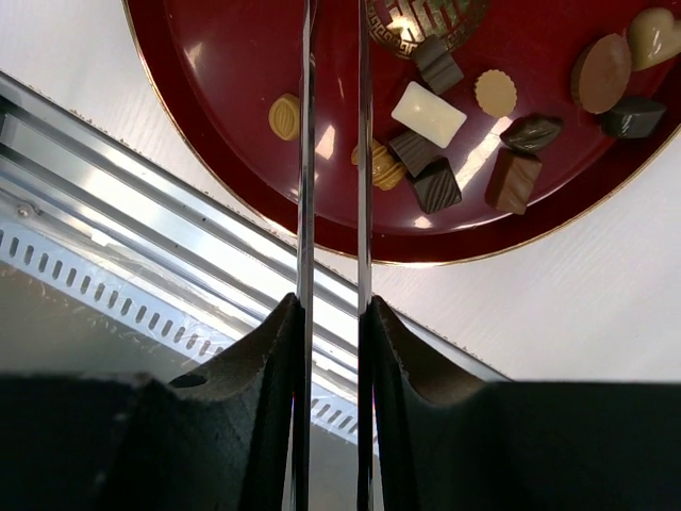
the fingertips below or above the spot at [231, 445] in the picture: above
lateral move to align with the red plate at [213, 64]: 7 cm left
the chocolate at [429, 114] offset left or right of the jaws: 5 cm right
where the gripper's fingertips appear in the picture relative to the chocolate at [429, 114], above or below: below
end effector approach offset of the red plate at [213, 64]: 15 cm
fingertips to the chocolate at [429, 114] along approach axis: 12 cm
